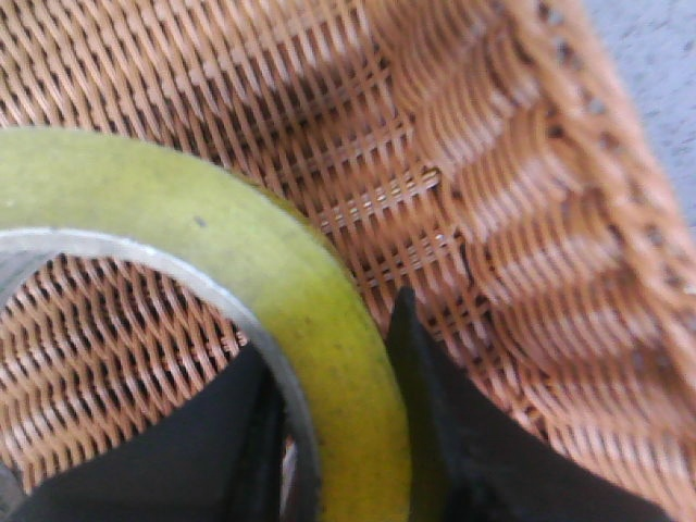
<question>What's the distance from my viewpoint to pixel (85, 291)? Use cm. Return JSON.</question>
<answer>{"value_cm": 18.6}</answer>
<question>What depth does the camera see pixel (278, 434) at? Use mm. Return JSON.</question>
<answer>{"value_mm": 92}</answer>
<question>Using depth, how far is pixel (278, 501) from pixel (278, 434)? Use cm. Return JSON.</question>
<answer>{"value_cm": 1.4}</answer>
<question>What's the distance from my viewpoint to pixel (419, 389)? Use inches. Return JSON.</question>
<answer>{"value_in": 3.7}</answer>
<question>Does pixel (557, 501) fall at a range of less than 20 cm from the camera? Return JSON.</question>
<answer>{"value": true}</answer>
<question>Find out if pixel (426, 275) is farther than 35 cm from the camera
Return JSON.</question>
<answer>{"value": false}</answer>
